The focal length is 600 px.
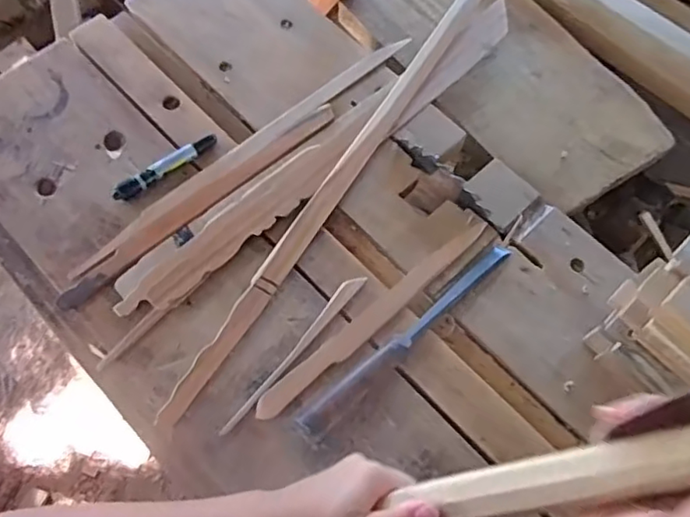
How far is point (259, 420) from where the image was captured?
1.945 feet

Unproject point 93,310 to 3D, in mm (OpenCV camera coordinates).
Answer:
(-267, 55, 634)

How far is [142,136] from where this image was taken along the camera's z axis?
0.725 metres

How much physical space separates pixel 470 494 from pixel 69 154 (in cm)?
58.9

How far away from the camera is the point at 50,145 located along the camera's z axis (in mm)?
708

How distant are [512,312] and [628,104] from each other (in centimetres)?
36.4

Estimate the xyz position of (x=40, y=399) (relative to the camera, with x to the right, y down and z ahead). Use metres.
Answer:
(-0.707, 0.328, 1.380)

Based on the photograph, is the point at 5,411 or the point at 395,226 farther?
the point at 5,411

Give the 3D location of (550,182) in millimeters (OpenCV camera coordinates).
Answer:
(258, -95, 747)

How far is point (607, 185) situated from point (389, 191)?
0.911ft

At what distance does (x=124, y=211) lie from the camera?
67.7cm

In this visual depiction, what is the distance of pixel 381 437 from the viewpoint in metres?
0.596

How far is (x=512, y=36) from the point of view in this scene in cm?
83.8

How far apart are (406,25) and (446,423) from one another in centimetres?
55.5

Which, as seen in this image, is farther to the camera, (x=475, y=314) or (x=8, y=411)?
(x=8, y=411)

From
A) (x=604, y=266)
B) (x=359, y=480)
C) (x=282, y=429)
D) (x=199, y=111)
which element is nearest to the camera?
(x=359, y=480)

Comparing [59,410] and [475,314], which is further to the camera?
[59,410]

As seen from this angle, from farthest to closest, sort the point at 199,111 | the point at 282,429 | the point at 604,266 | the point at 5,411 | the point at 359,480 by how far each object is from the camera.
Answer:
the point at 5,411, the point at 199,111, the point at 604,266, the point at 282,429, the point at 359,480

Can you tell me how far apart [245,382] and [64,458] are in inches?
37.09

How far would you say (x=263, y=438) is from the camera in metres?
0.591

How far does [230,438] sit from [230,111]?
407 mm

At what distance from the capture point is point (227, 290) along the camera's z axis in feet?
2.106

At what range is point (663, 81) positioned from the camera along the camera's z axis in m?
0.839
